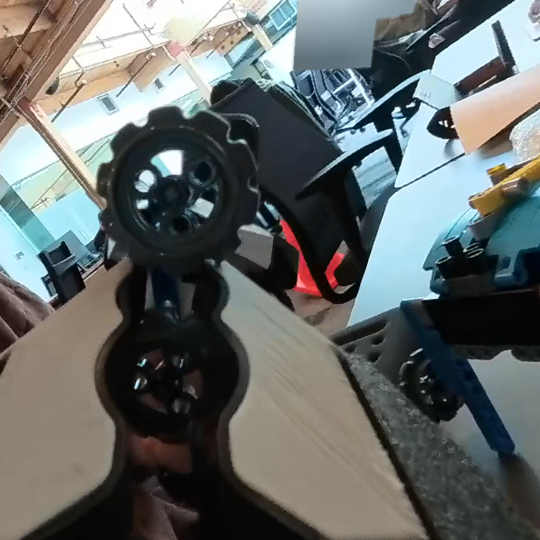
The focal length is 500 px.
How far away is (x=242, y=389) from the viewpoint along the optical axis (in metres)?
0.086

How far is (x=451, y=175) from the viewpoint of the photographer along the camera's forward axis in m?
0.674

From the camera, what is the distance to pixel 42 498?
6.1 cm

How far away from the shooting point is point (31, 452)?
0.068 meters

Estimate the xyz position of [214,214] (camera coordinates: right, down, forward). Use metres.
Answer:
(-0.014, -0.013, 0.119)

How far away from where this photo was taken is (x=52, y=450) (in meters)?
0.069

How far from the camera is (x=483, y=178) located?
60.4cm

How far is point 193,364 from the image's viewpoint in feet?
0.427

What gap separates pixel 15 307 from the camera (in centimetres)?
39.2

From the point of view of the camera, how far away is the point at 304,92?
14.832 feet
